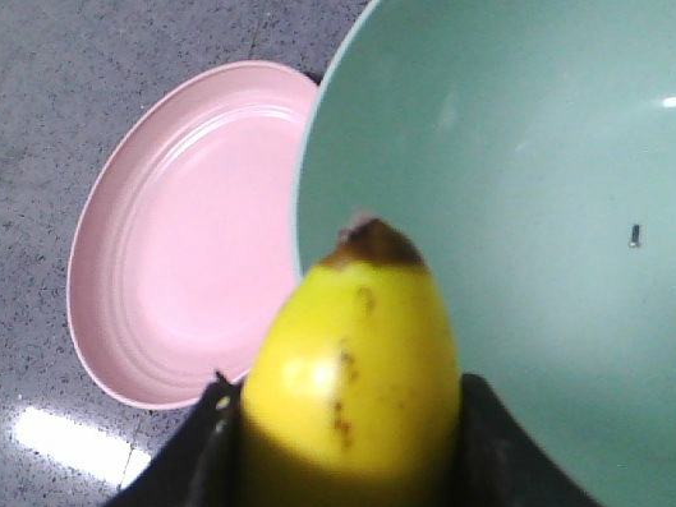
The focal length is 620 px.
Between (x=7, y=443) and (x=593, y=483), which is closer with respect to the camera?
(x=593, y=483)

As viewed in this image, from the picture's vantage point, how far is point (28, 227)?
18.56 inches

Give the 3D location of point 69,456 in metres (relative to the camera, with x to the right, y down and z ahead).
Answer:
(-0.153, 0.116, 0.357)

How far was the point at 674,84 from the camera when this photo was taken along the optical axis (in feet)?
0.76

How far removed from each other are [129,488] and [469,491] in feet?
0.15

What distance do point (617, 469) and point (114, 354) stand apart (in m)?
0.26

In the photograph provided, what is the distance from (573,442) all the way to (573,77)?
13.5cm

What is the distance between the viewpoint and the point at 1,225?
495mm

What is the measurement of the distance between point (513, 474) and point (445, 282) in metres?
0.16

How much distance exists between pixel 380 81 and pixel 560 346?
4.60 inches

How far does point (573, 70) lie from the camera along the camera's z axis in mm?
242

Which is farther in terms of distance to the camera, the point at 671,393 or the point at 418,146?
the point at 418,146

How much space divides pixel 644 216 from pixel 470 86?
0.08m

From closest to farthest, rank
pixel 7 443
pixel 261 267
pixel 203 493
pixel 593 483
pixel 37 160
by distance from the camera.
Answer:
1. pixel 203 493
2. pixel 593 483
3. pixel 261 267
4. pixel 7 443
5. pixel 37 160

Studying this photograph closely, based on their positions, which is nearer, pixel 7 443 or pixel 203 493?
pixel 203 493

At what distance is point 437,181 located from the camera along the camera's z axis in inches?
9.80

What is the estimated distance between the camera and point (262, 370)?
0.09m

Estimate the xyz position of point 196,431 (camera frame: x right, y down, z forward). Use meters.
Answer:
(-0.020, 0.025, 0.090)

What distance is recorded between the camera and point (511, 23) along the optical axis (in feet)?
0.77

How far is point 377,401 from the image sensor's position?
0.09m

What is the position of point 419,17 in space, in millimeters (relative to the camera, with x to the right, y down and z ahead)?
(29, -85, 227)

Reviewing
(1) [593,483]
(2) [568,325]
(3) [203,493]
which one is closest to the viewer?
(3) [203,493]

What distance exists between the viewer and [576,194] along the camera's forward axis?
0.812ft
